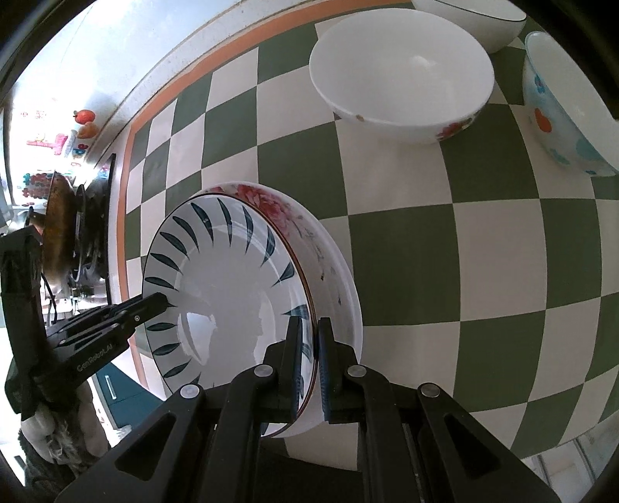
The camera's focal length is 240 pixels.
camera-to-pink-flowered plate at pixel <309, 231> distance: 13 cm
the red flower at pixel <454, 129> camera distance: 9 cm
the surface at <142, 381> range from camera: 33 cm
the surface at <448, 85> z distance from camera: 13 cm
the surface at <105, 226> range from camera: 37 cm
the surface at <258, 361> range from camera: 17 cm
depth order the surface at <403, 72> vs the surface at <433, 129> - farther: the surface at <403, 72>
